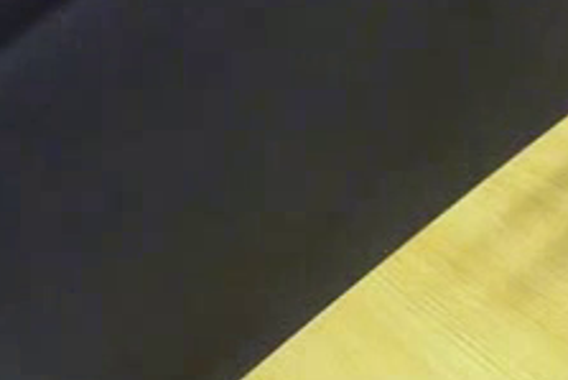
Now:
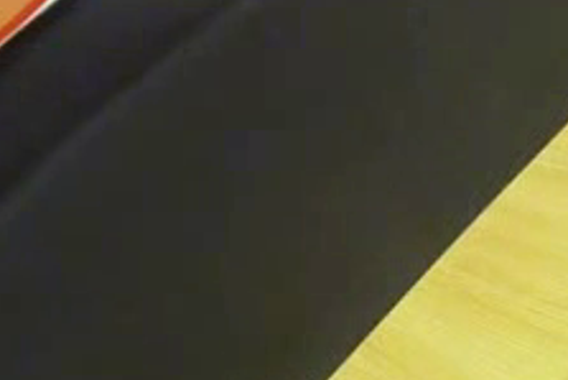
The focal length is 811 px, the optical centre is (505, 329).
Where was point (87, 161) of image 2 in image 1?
out of view
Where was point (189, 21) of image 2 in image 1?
out of view
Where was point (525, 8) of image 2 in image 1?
out of view
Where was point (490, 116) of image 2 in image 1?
out of view
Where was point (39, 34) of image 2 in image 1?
out of view
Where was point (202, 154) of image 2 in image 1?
out of view
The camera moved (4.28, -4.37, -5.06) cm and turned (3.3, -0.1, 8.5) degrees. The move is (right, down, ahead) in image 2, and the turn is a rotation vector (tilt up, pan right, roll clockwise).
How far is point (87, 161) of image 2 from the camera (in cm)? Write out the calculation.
Same point in image 1: out of view, so can't triangulate
Depth by eye ≈ 42.2 cm
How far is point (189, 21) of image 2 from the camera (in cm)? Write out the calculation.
Same point in image 1: out of view, so can't triangulate
Depth by eye ≈ 42.1 cm
